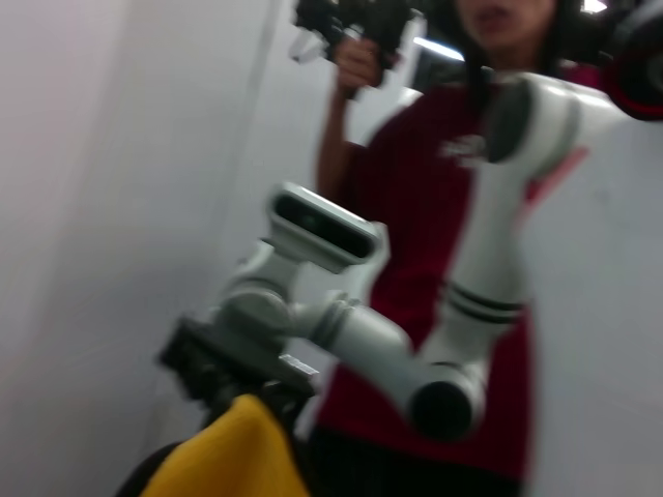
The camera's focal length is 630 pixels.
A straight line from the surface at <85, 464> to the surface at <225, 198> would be 42.6 centimetres long.
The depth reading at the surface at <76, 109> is 76.3 centimetres.
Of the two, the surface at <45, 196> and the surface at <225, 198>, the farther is the surface at <225, 198>.
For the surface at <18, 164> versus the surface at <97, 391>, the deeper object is the surface at <97, 391>.
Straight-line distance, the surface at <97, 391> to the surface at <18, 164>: 31.1 centimetres.
